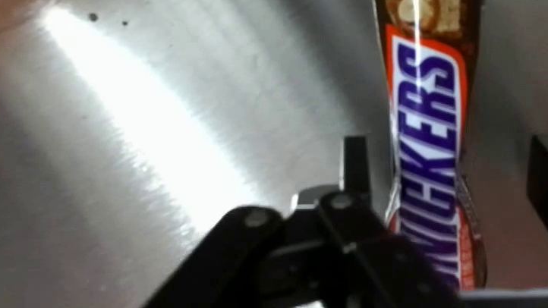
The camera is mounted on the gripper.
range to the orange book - No orange book visible
